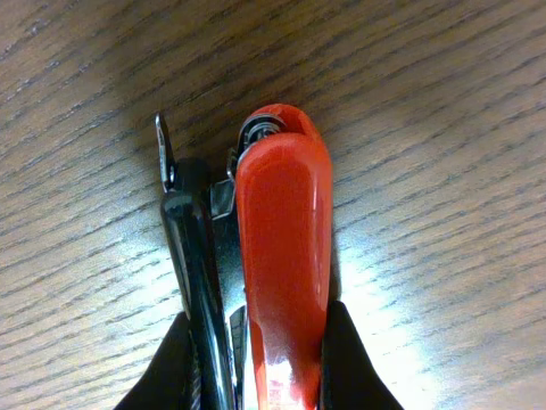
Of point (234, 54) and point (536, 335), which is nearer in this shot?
point (234, 54)

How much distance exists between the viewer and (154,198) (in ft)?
0.27

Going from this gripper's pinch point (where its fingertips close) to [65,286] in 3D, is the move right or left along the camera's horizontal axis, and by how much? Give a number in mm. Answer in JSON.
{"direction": "left", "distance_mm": 50}

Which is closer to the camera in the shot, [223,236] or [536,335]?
[223,236]

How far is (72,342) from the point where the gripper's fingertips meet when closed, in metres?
0.05

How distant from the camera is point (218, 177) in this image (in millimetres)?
79

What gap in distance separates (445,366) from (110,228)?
101mm

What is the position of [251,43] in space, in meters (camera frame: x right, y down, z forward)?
(-0.004, -0.030, 0.068)

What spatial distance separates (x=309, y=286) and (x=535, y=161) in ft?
0.18

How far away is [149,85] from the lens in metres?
0.07

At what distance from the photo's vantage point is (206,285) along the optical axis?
70mm

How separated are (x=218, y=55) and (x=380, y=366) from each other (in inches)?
3.76

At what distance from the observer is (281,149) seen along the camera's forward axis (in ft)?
0.20

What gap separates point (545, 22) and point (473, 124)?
20mm

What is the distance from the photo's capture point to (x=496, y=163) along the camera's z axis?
80mm

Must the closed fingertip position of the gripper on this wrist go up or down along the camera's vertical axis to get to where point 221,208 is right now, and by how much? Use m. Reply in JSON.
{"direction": "up", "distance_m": 0.034}

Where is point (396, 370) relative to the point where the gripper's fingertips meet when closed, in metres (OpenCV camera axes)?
(0.041, 0.015, 0.016)

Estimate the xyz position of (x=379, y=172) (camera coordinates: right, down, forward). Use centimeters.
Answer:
(2.3, -0.7, 8.0)

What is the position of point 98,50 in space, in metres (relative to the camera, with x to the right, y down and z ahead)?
(-0.033, -0.029, 0.067)

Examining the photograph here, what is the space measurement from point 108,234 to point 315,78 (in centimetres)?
5.9

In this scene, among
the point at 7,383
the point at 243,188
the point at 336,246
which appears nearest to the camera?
the point at 243,188

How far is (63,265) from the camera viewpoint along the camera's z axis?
0.296 ft

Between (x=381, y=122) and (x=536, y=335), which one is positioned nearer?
(x=381, y=122)

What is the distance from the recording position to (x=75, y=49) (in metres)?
0.07

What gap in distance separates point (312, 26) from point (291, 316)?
5.3 cm

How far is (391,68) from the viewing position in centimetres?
7.0

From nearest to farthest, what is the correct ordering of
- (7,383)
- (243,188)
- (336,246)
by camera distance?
(243,188)
(336,246)
(7,383)
